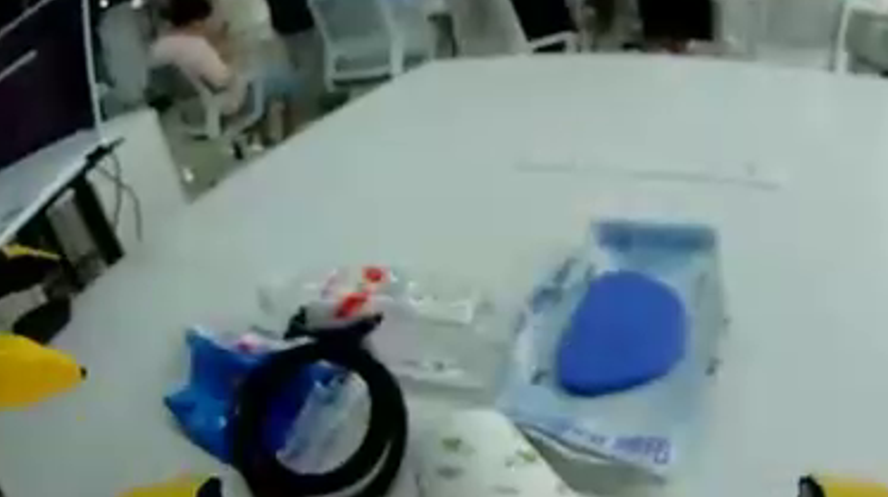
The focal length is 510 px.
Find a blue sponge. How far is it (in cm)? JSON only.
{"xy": [624, 334], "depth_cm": 29.7}
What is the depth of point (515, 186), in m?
0.511
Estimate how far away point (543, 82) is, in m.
0.868
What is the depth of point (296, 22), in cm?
286.6
